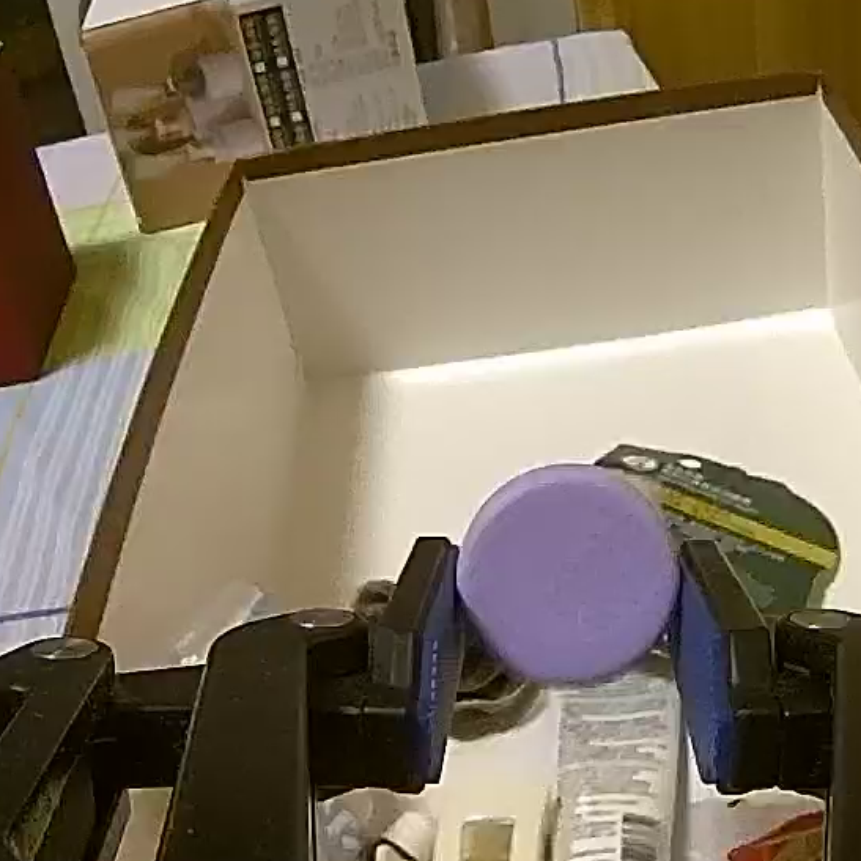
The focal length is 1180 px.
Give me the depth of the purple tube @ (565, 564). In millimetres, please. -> 128 mm
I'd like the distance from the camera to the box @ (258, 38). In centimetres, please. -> 62.2 cm
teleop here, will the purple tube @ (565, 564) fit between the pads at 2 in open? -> yep
